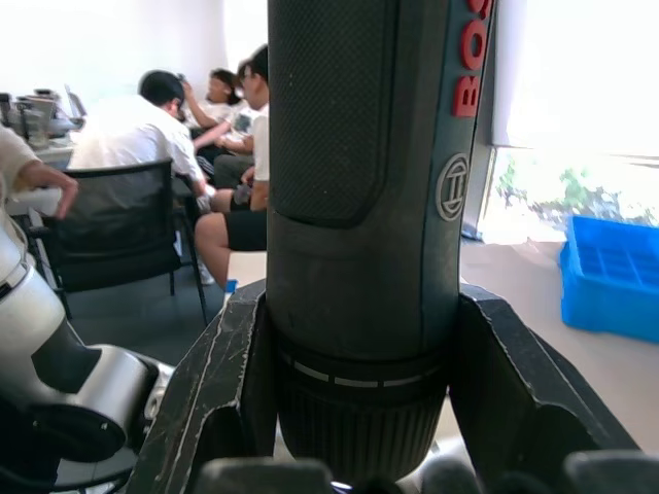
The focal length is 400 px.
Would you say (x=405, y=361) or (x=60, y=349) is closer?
(x=405, y=361)

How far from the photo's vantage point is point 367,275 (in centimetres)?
6.6

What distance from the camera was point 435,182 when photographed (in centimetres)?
6.4

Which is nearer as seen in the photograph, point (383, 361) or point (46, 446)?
point (383, 361)

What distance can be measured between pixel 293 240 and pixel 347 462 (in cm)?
4.8

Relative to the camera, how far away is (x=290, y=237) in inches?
2.73

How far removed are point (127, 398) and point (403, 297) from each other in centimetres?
31.3

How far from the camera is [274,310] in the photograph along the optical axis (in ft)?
0.252

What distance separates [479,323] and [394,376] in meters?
0.018

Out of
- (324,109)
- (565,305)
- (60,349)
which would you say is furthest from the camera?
(565,305)

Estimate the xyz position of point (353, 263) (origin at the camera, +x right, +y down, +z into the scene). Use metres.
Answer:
(0.004, 0.003, 0.066)

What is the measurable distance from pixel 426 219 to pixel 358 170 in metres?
0.014

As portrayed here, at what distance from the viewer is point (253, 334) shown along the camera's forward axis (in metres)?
0.069

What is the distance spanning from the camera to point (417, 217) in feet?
0.212

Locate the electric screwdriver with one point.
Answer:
(361, 206)

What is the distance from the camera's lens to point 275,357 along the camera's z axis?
82 mm

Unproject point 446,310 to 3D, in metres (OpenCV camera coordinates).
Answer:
(0.022, 0.012, 0.074)

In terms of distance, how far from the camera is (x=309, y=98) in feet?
0.203
